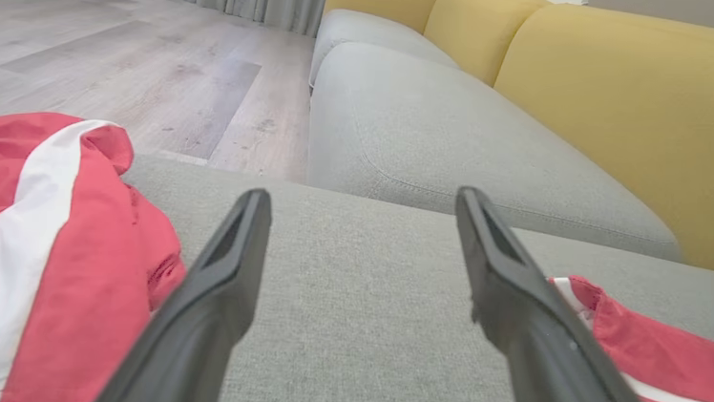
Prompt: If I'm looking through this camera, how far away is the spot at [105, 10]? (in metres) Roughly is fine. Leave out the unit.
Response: 2.4

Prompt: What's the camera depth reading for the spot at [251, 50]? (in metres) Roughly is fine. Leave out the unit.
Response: 2.5

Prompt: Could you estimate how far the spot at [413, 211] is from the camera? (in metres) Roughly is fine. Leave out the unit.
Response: 0.5

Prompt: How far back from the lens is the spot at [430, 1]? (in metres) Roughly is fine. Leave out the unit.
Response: 2.6

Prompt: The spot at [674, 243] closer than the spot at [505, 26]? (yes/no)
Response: Yes.

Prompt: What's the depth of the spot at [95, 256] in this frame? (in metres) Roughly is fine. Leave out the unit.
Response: 0.2

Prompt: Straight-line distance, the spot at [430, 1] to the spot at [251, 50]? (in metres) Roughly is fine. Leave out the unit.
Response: 1.1

